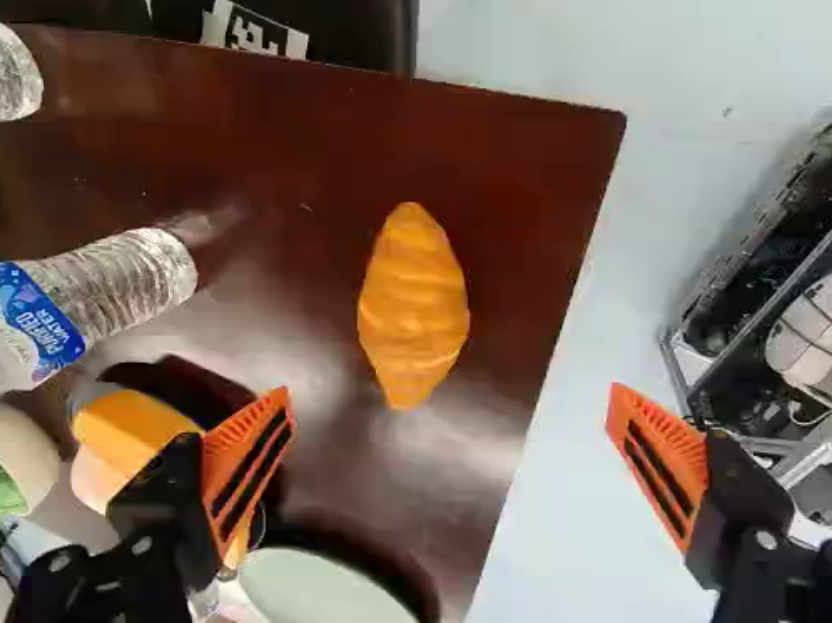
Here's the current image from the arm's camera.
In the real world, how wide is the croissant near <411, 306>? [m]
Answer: Looks like 0.066 m.
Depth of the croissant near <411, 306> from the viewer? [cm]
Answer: 22.8 cm, roughly.
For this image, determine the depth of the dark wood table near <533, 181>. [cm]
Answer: Roughly 22.0 cm.
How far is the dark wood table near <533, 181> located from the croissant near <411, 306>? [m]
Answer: 0.097 m or so.
